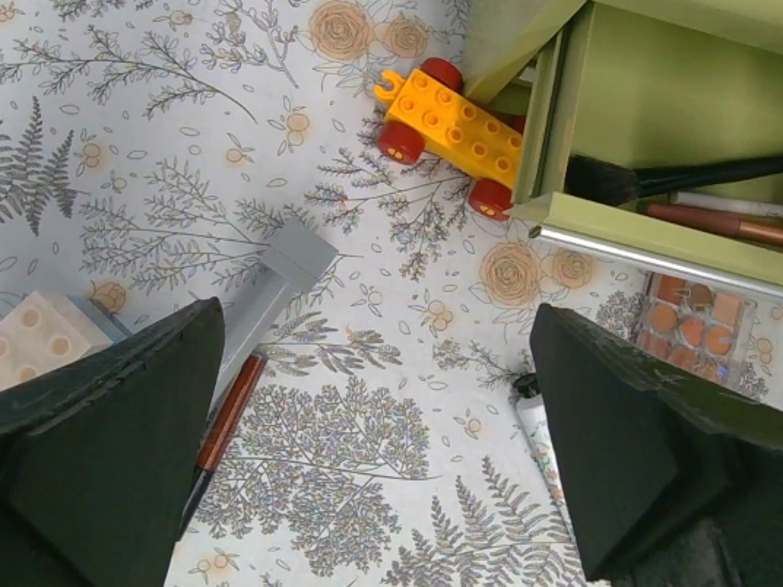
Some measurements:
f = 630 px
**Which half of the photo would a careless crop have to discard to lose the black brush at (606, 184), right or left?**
right

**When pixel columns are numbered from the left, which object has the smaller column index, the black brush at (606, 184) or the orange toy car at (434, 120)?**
the orange toy car

